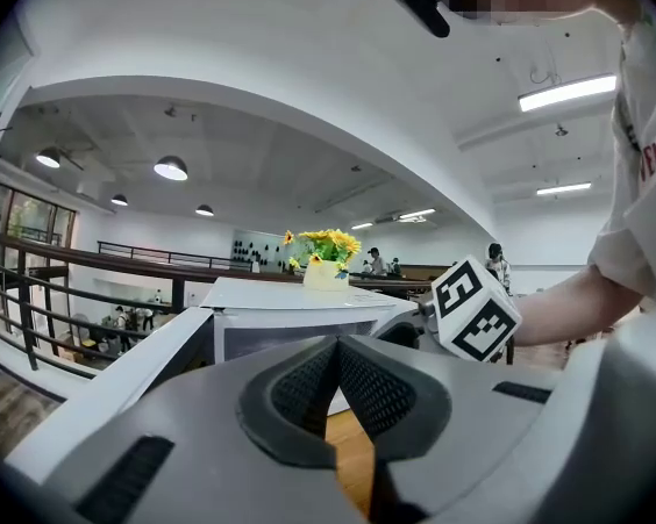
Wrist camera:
**Question:** What's the length of the vector from the surface at (x=339, y=195) to the microwave near (x=284, y=307) in m? A rough figure will do. Answer in JSON.
**Answer:** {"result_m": 5.1}

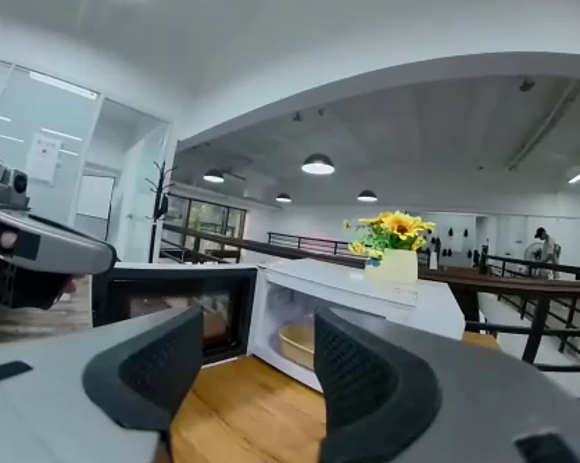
**Question:** What's the length of the vector from the microwave near (x=367, y=290) to the surface at (x=203, y=398) in m? A rough figure will do. Answer in JSON.
**Answer:** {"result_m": 0.4}

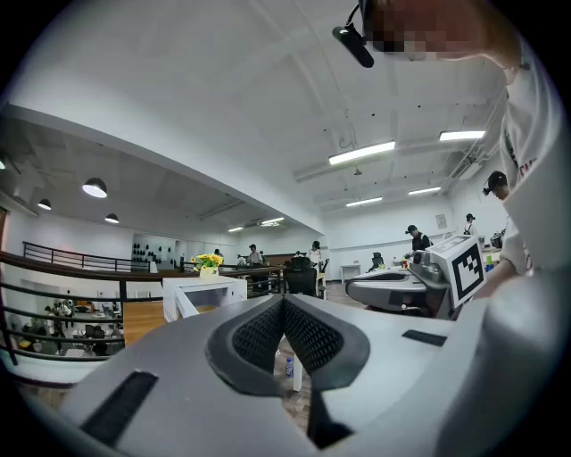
**Question:** What's the length of the vector from the surface at (x=326, y=131) to the surface at (x=292, y=282) in m? A rough figure will do. Answer in JSON.
**Answer:** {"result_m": 3.1}

